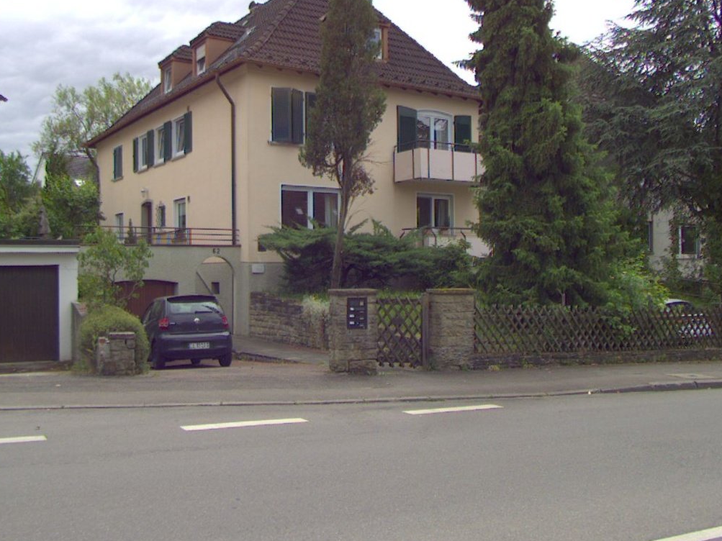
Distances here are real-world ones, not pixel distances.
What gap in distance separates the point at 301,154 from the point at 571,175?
21.9ft

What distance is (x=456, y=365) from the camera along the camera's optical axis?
40.9ft

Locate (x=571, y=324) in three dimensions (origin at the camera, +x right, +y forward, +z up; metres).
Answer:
(3.92, 14.04, -0.98)

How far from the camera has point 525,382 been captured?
1132 centimetres

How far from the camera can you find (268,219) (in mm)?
21009

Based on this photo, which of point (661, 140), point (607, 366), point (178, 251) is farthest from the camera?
point (661, 140)

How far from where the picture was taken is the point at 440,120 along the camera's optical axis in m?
25.8

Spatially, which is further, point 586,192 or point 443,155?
point 443,155

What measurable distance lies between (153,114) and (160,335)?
1446cm

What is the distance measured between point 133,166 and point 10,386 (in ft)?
65.8

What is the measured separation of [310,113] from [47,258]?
7.34 metres

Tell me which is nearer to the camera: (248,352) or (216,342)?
(216,342)

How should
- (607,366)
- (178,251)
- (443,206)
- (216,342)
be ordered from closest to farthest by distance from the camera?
1. (607,366)
2. (216,342)
3. (178,251)
4. (443,206)

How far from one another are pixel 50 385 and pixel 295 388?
3.36 metres

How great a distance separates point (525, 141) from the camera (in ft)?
49.8

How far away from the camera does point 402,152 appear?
23236mm

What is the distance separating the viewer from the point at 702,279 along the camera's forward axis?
79.7ft

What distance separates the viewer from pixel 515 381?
11.4m

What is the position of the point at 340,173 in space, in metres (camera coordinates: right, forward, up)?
(-0.55, 18.42, 2.41)

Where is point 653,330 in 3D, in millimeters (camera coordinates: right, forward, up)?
(5824, 15140, -1162)

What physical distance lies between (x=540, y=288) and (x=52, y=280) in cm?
1060

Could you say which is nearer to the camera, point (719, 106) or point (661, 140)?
point (719, 106)

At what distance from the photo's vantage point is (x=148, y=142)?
26.3 metres
